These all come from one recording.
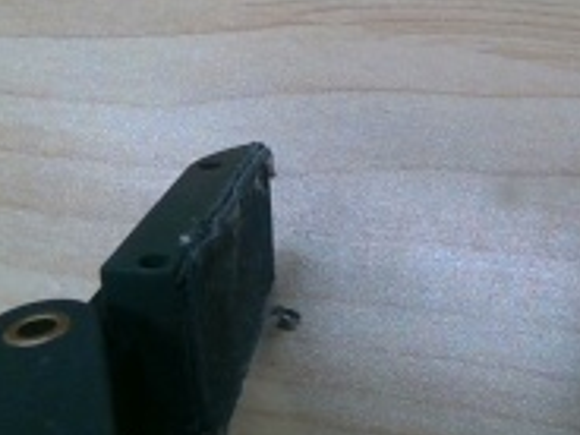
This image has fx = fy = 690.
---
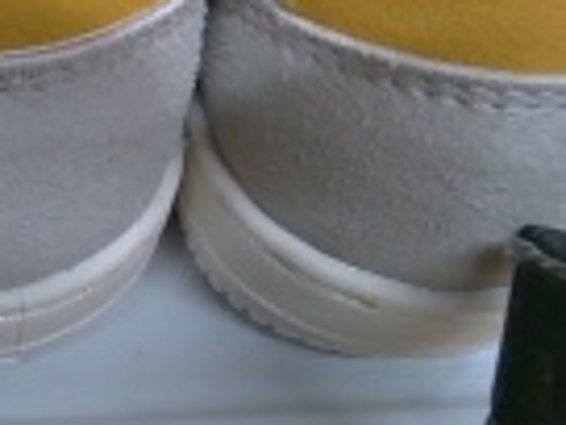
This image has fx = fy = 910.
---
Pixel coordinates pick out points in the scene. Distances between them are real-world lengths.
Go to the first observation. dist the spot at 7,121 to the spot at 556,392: 10.3 cm
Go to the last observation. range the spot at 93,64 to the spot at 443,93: 2.9 cm
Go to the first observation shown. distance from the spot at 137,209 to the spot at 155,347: 5.6 cm
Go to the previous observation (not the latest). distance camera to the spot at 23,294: 11.5 cm
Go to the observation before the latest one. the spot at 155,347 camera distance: 6.6 cm
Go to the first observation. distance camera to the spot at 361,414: 9.9 cm
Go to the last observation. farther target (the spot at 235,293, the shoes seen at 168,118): the spot at 235,293
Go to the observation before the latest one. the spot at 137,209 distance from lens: 11.9 cm
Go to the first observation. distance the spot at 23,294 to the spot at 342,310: 4.9 cm
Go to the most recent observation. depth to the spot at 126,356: 12.2 cm
